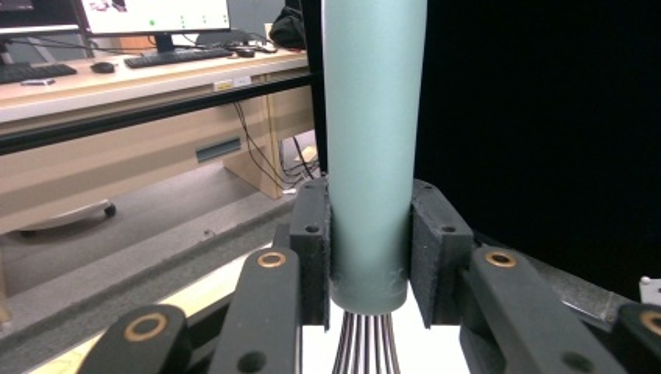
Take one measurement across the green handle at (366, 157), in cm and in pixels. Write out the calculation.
Actual size ~ 2.3 cm
Endpoints: (328, 157), (413, 157)
Size in pixels = 413 - 328 = 85 px
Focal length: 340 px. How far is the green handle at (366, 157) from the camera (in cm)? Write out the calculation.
Distance from the camera = focal length * actual size / size in pixels = 340 * 2.3 / 85 = 9.2 cm
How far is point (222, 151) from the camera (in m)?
1.567
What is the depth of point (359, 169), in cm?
8.7
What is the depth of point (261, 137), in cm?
166.9
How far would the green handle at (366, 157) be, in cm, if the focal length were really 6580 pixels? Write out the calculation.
Distance from the camera = focal length * actual size / size in pixels = 6580 * 2.3 / 85 = 178.0 cm
